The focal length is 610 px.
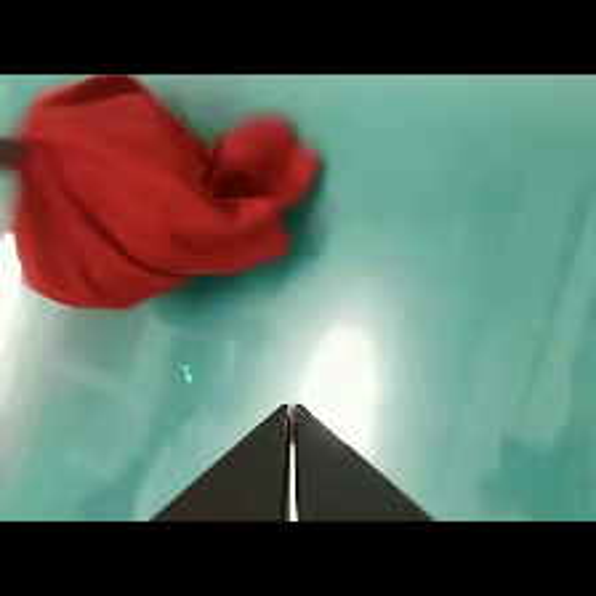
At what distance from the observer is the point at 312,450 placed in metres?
0.13

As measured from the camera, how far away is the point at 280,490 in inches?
5.22

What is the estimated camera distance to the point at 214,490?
0.12 m

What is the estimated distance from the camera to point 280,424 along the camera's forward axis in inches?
5.98

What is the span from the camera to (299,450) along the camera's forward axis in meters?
0.14

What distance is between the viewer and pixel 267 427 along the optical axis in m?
0.15
